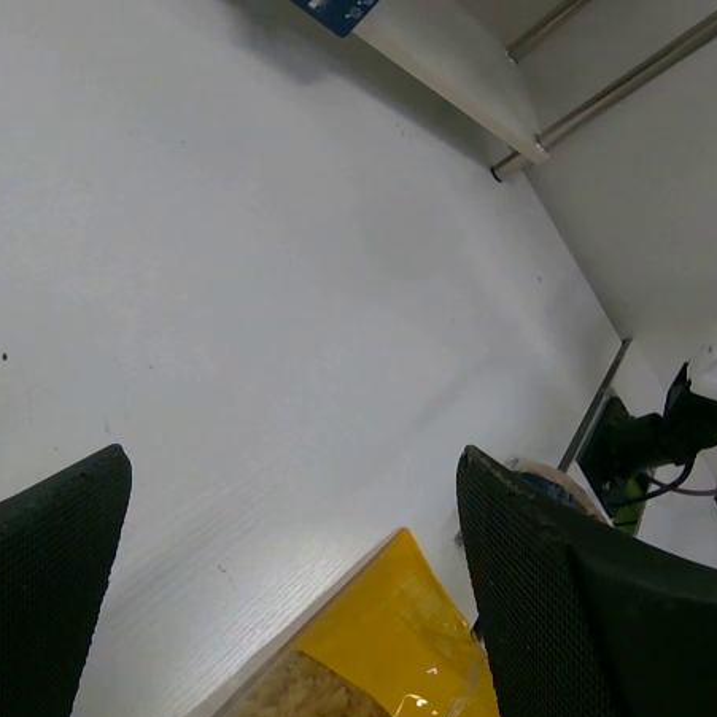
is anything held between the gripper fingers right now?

No, nothing's gripped

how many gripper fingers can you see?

Two

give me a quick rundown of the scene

The view is tilted and looks over a mostly bare white surface with a few dark specks. A yellow package with a clear section showing tan contents is at the bottom, partly hidden by a black gripper finger. Metal rods and the corner of a white panel are at the upper right, with some dark equipment and cables at the right edge.

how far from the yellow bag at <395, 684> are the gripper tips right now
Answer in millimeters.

239 mm

